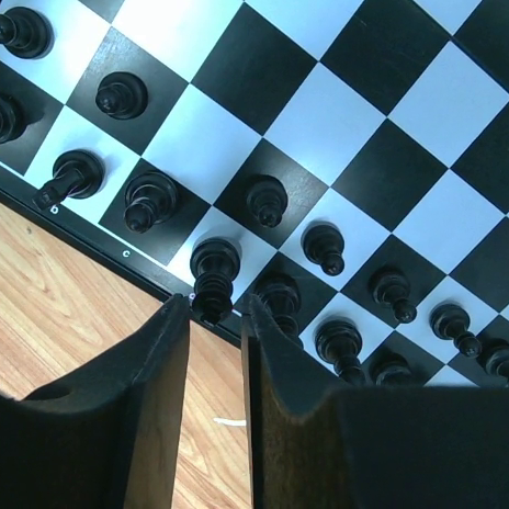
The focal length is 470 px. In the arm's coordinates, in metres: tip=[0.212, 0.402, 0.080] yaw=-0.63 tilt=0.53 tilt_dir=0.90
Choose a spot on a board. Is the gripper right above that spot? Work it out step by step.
Board: pixel (468, 116)
Where the gripper would land: (214, 296)
Offset right in the image ~ 0.090 m
Offset up in the image ~ 0.055 m
Image right, in the arm's axes = (cos(yaw), sin(yaw)) = (cos(-0.63), sin(-0.63)) = (0.808, -0.589)
Image up, in the arm's axes = (-sin(yaw), cos(yaw)) = (0.589, 0.808)
Move = offset right * image right + offset up * image up = 0.090 * (0.808, -0.589) + 0.055 * (0.589, 0.808) = (0.105, -0.009) m
New position = tip + move = (0.212, 0.402) + (0.105, -0.009) = (0.317, 0.393) m
Length of the move = sqrt(0.105**2 + (-0.009)**2) = 0.105 m
Lined up (within 0.02 m)? 0.105 >= 0.02, so no
